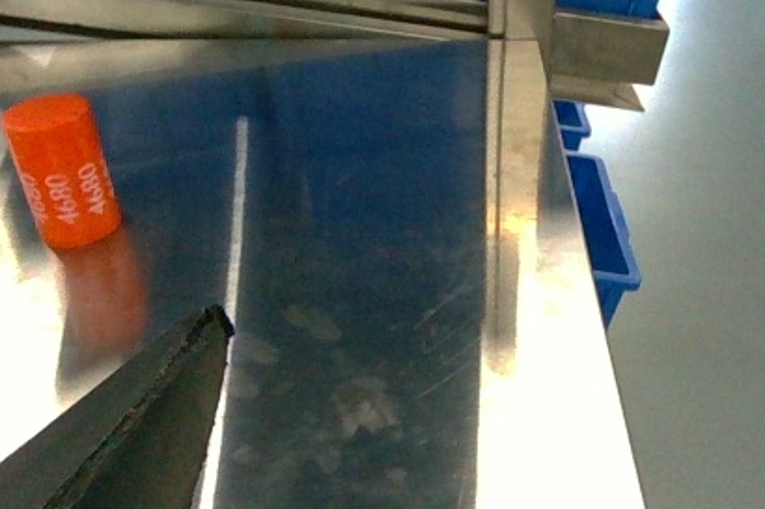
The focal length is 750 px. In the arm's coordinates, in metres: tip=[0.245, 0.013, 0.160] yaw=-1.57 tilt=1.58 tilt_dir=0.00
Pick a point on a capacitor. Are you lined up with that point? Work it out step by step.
Capacitor: pixel (53, 133)
Where the gripper would land if lowered vertically: below the image
Gap right in the image ≈ -0.237 m
Gap up in the image ≈ 0.286 m
Image right, in the arm's axes = (cos(yaw), sin(yaw)) = (cos(-1.57), sin(-1.57)) = (0.001, -1.000)
Image up, in the arm's axes = (-sin(yaw), cos(yaw)) = (1.000, 0.001)
Move = gap right × image right + gap up × image up = -0.237 × (0.001, -1.000) + 0.286 × (1.000, 0.001) = (0.286, 0.237) m
Goal = tip + move = (0.245, 0.013) + (0.286, 0.237) = (0.531, 0.250) m
Length of the move = √(0.286² + 0.237²) = 0.371 m
Lined up (within 0.02 m)? 0.371 ≥ 0.02, so no
